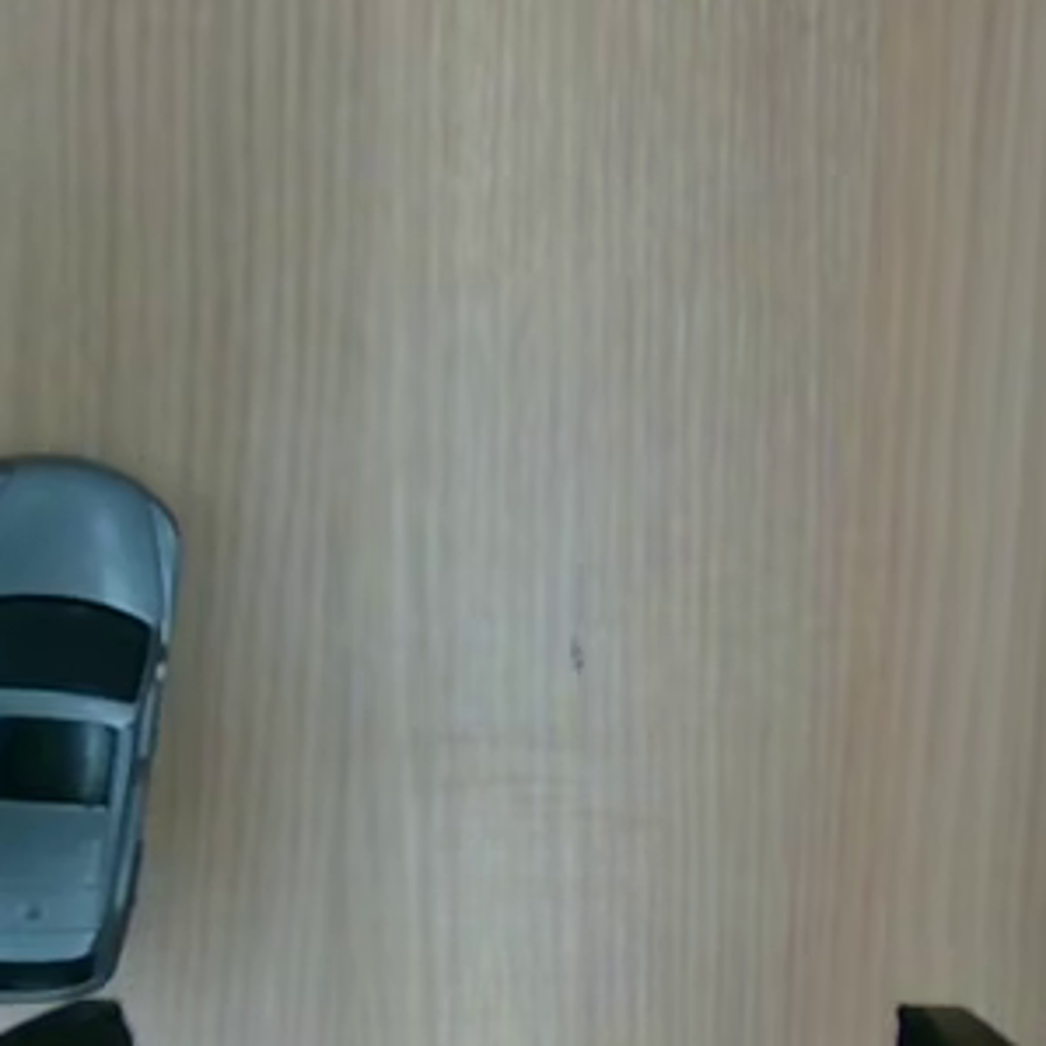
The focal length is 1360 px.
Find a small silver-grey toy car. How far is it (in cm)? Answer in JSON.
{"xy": [22, 851], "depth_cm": 15.6}
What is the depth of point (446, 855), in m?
0.20
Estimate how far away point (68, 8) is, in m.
0.17
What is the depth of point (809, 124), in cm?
22.2
